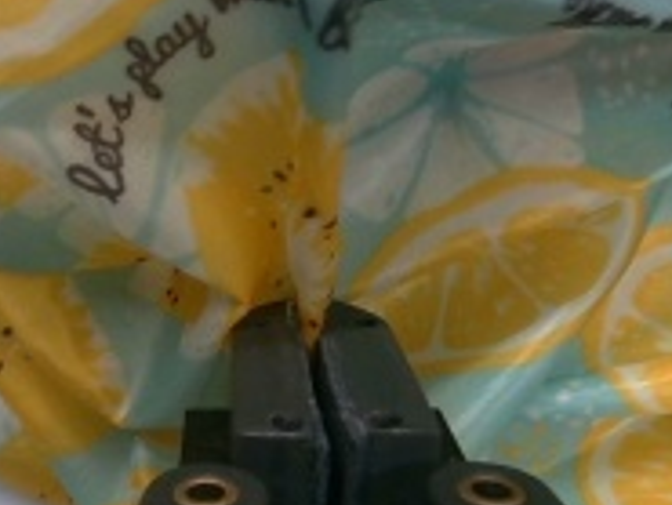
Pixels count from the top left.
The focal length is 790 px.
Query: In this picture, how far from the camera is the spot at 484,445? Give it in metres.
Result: 0.118
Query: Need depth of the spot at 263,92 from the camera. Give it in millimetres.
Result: 82
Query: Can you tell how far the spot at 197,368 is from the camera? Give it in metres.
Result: 0.099
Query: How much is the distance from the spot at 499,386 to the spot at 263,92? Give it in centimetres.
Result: 6.0
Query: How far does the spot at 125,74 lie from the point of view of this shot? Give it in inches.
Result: 3.2
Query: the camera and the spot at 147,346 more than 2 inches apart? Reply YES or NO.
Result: YES.
